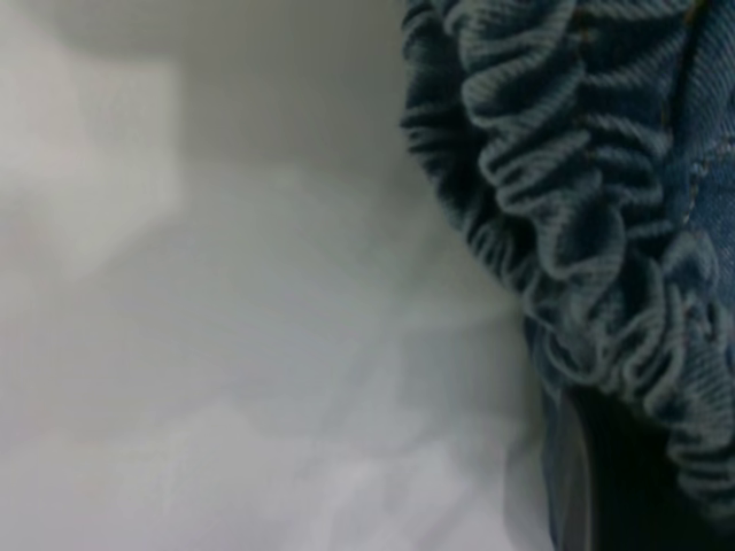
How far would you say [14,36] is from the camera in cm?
12.7

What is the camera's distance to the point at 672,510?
0.293ft

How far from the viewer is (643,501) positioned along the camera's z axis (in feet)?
0.295

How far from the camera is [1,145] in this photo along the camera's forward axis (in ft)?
0.433

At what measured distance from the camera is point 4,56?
12.8cm
